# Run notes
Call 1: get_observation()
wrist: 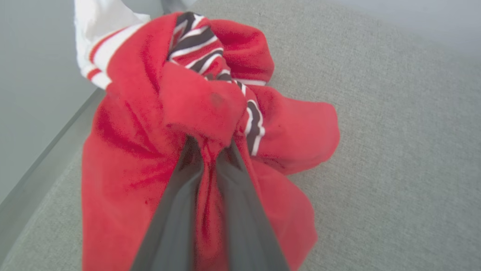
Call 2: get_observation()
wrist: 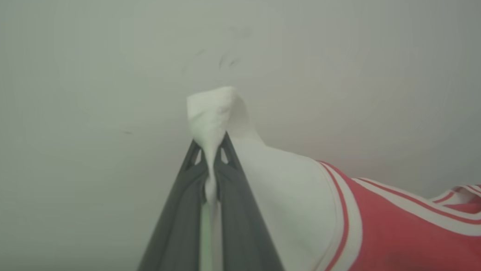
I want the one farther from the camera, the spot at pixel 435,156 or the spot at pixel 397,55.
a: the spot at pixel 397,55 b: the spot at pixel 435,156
b: the spot at pixel 435,156
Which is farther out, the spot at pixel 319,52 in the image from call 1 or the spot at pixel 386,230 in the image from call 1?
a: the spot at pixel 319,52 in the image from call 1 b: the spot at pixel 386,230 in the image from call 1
a: the spot at pixel 319,52 in the image from call 1
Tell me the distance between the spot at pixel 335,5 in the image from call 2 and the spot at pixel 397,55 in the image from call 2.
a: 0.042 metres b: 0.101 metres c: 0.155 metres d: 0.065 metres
b: 0.101 metres
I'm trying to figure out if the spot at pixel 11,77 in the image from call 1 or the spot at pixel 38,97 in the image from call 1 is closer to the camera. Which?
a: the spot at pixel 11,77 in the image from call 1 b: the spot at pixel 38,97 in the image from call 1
a: the spot at pixel 11,77 in the image from call 1
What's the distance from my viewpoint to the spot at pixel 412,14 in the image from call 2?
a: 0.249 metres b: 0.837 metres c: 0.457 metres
a: 0.249 metres
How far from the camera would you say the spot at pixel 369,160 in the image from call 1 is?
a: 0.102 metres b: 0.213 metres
b: 0.213 metres
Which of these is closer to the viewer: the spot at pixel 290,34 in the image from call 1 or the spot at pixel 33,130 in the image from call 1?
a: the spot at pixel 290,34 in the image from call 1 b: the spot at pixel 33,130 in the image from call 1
a: the spot at pixel 290,34 in the image from call 1
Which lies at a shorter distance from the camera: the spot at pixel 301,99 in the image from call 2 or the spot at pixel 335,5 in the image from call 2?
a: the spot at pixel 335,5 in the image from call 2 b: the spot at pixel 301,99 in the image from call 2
a: the spot at pixel 335,5 in the image from call 2
